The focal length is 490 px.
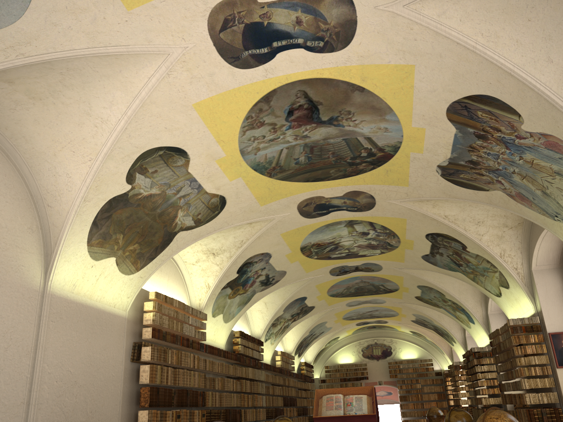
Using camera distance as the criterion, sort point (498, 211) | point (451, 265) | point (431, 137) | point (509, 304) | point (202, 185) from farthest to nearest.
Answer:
1. point (451, 265)
2. point (509, 304)
3. point (498, 211)
4. point (202, 185)
5. point (431, 137)

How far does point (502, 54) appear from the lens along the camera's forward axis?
784 cm

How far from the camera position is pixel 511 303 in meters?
16.9

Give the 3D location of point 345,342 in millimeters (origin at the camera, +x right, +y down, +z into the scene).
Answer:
(5315, 10117, 40448)

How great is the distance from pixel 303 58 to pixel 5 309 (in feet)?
23.0

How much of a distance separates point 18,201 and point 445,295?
19.2 meters

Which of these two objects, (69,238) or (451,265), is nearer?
(69,238)

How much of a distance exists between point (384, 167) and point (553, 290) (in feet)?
22.4

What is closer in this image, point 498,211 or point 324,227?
point 498,211

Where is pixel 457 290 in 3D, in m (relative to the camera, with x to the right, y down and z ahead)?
(8.04, 3.21, 22.25)

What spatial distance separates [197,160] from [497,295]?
41.0 ft

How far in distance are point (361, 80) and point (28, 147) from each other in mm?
6488

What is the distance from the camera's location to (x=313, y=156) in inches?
483

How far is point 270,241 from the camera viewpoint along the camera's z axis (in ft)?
55.4

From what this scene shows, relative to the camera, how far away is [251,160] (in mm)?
11911

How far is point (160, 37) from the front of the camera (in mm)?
7820

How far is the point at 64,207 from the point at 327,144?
19.8ft

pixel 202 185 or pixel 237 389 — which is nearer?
pixel 202 185

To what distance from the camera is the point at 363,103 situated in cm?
1007

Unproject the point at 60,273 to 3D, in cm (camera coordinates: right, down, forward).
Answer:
(-459, 109, 1012)

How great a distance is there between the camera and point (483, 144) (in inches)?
405

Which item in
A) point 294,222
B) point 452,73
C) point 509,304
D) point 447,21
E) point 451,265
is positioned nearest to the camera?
point 447,21

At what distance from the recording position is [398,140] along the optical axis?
11.3 m
